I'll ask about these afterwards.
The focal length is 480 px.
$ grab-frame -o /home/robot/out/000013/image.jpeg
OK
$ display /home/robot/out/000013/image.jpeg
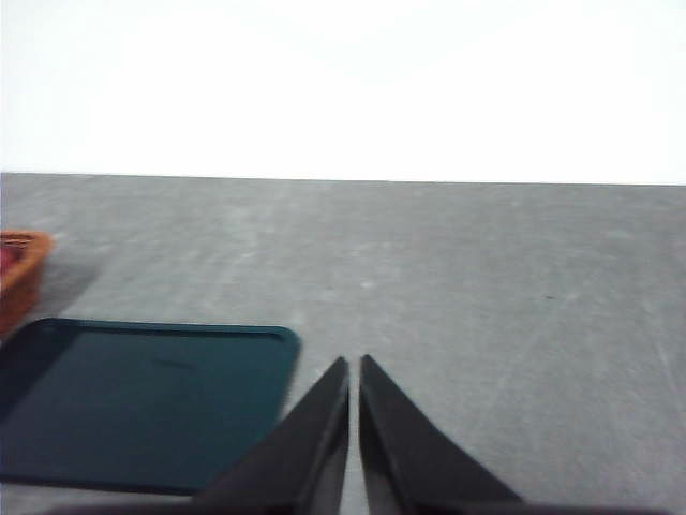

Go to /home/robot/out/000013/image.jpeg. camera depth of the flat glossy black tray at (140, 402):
15.0 inches.
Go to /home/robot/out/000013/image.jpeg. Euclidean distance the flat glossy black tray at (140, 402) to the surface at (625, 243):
21.1 inches.
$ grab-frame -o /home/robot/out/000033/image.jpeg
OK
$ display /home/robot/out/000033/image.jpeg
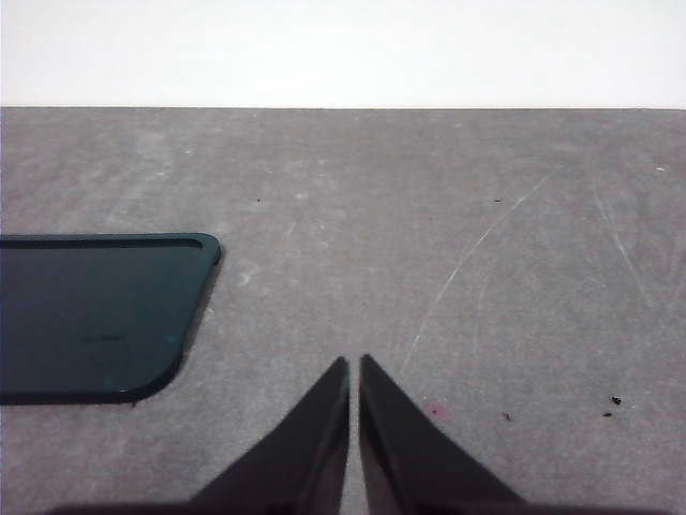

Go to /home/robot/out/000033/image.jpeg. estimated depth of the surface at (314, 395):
3.9 inches.
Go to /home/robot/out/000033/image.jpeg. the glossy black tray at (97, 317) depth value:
12.1 inches.
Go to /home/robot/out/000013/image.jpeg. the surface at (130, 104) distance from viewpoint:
28.4 inches.
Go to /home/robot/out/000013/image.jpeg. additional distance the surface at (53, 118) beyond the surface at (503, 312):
11.0 inches.
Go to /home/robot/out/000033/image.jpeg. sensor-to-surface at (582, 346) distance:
11.5 inches.
